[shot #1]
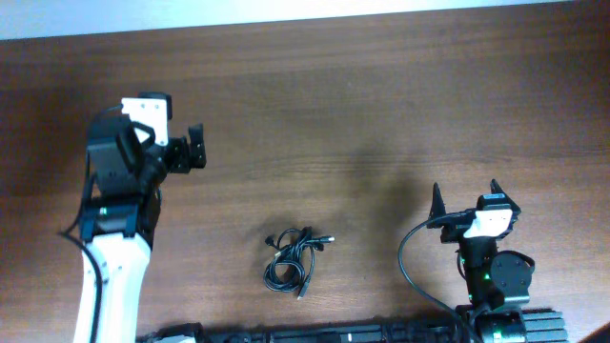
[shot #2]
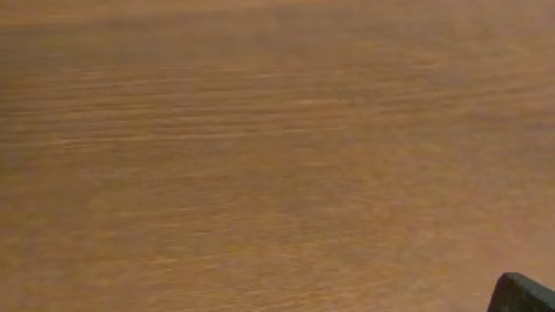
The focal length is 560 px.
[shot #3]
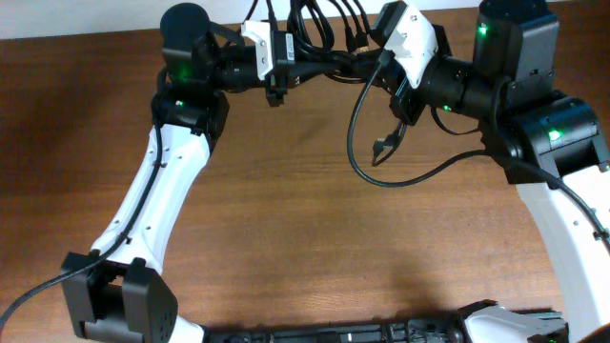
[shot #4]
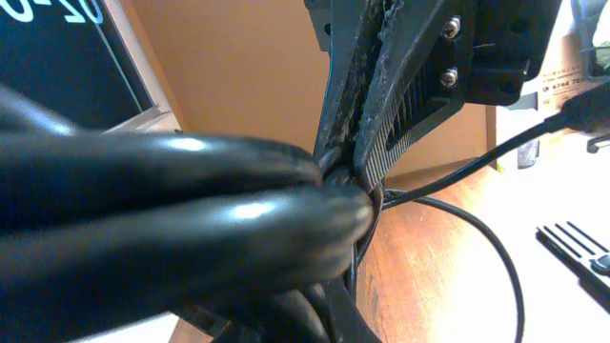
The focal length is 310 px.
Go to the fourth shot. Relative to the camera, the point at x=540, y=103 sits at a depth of 96.0 inches.
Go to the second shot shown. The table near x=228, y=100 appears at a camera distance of 14.6 inches.
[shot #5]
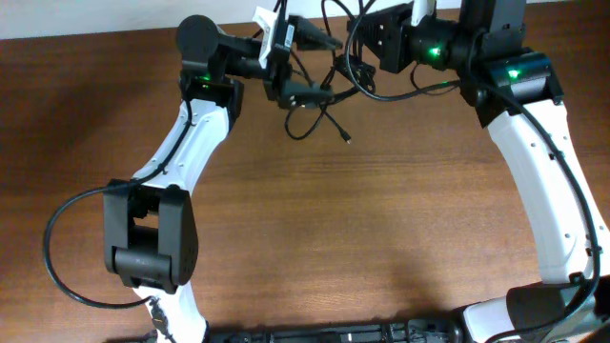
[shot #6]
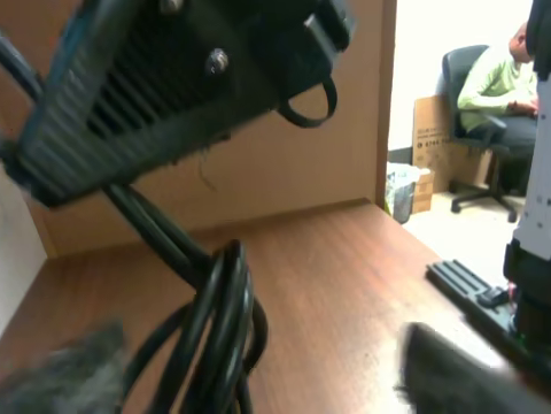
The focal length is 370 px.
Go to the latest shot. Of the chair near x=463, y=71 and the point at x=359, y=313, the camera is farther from the chair near x=463, y=71.
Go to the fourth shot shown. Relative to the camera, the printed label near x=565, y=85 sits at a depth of 93.1 inches.
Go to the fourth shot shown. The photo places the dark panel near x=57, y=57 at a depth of 23.3 inches.
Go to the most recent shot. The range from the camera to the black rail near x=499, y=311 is 21.7 inches.
